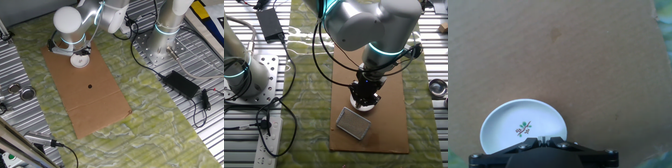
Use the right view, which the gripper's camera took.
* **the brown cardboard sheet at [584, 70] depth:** 24.5 cm.
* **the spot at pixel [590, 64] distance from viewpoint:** 24.3 cm.
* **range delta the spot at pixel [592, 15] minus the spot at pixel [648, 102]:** -6.2 cm.
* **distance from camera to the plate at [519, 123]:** 25.1 cm.
